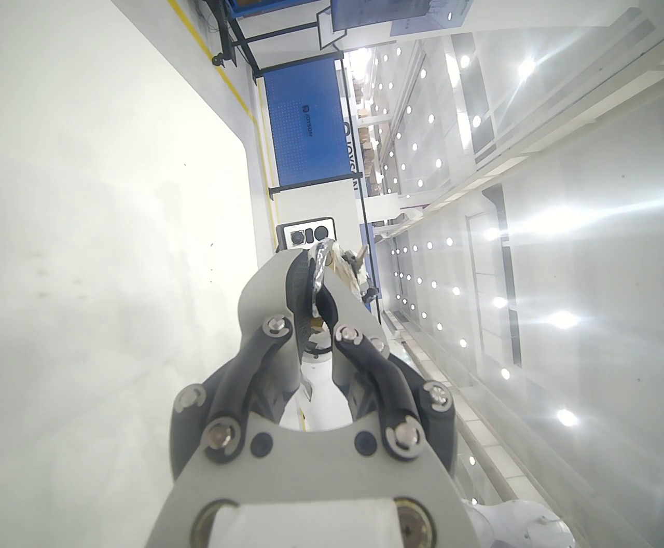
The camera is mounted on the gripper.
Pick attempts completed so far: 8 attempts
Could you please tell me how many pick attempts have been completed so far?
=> So far, 8 pick attempts have been completed.
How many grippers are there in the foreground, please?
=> There is one gripper in the foreground.
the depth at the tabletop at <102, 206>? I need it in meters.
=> About 0.2 metres
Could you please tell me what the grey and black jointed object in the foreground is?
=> A robot gripper
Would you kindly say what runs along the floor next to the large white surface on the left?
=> A yellow line runs along the floor next to the white surface.
